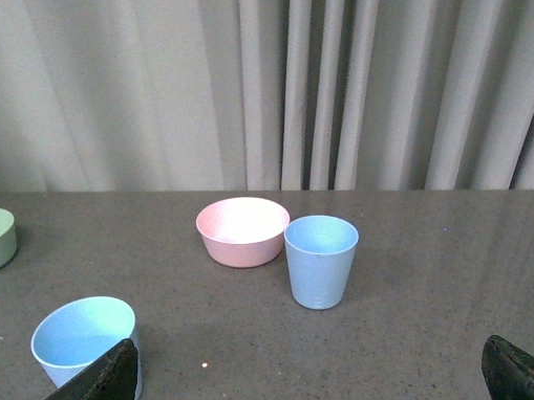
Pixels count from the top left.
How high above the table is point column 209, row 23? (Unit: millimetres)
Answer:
255
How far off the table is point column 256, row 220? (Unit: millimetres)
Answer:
19
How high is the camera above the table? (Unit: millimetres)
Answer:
304
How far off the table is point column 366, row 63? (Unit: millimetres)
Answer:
206
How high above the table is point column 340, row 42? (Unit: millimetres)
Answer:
231
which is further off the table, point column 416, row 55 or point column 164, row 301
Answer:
point column 416, row 55
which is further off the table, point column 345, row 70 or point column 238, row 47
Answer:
point column 238, row 47
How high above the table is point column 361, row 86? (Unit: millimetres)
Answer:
174
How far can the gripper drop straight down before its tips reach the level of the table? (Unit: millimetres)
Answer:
230
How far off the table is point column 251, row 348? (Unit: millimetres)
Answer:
0
